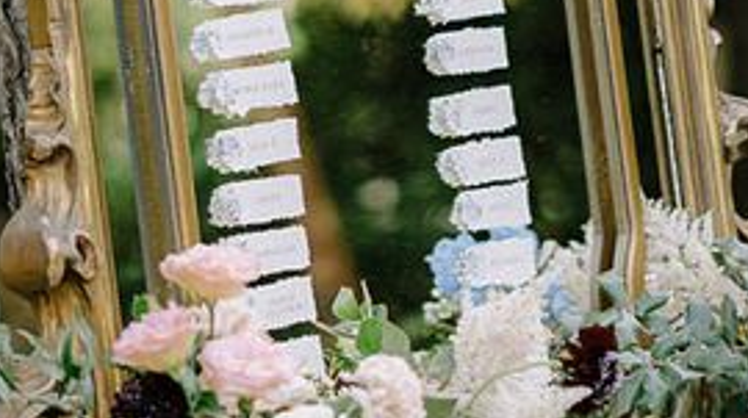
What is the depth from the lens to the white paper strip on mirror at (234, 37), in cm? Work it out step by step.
Edge pixels: (189, 47), (287, 29)
Actual span parallel to the image plane ≈ 8.5 cm
Span in pixels = √((287 - 189)² + (47 - 29)²) = 100 px
Focal length ≈ 2890 px
Distance = focal length · actual span / span in pixels = 2890 · 8.5 / 100 = 245.7 cm
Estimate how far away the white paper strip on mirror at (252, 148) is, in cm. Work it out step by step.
Edge pixels: (205, 157), (300, 139)
Actual span parallel to the image plane ≈ 8.2 cm
Span in pixels = √((300 - 205)² + (157 - 139)²) = 97 px
Distance = focal length · actual span / span in pixels = 2890 · 8.2 / 97 = 244.3 cm
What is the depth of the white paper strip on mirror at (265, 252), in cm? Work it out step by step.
Edge pixels: (221, 241), (306, 225)
Actual span parallel to the image plane ≈ 7.3 cm
Span in pixels = √((306 - 221)² + (241 - 225)²) = 86 px
Distance = focal length · actual span / span in pixels = 2890 · 7.3 / 86 = 245.3 cm
